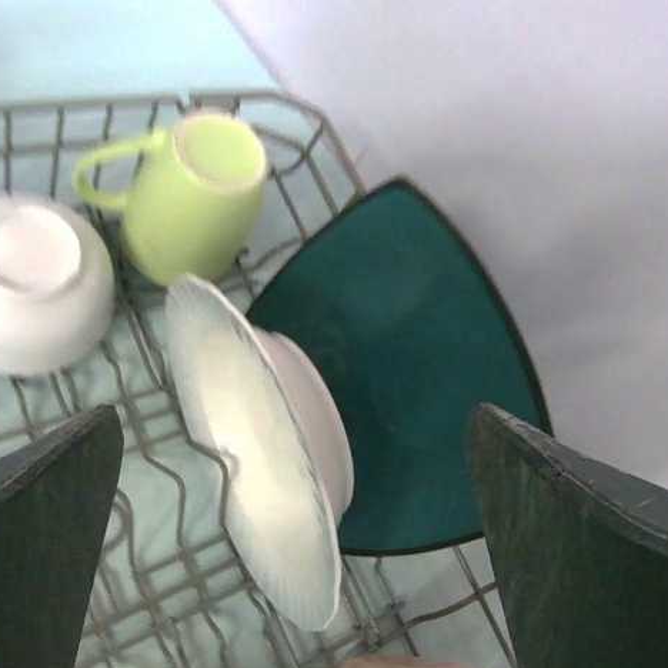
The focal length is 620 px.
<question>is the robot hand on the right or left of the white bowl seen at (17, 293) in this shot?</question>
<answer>right</answer>
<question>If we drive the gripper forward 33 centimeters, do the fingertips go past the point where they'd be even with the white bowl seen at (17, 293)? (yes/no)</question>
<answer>yes</answer>
